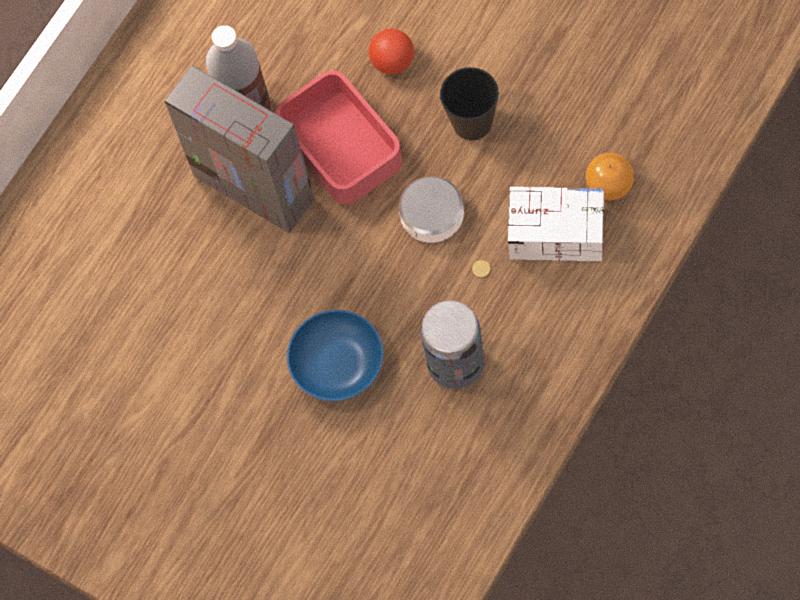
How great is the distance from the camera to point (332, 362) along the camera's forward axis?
291.1 cm

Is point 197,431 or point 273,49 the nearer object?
point 197,431

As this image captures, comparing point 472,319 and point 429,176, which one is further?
point 429,176

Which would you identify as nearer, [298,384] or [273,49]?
[298,384]

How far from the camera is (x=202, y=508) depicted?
2856mm

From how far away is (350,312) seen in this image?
2903mm

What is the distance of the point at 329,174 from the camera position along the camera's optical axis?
3.013m

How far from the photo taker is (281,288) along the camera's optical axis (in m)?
2.960

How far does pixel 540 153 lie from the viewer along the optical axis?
300.3cm

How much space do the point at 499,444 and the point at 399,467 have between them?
0.431ft

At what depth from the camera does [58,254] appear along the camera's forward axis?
300.4 centimetres

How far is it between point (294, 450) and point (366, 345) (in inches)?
6.58

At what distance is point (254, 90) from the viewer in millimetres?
2954

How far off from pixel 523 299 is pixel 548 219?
11.2 centimetres

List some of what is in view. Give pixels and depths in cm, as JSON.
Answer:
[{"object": "box", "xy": [555, 224], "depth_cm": 289.3}, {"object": "ball", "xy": [391, 51], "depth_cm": 301.1}]

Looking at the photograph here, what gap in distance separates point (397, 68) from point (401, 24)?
9.5 centimetres

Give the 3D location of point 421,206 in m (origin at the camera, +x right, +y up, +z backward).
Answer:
(0.028, 0.124, -2.949)

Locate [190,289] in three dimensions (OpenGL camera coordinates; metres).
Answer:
(-0.279, 0.014, -2.970)
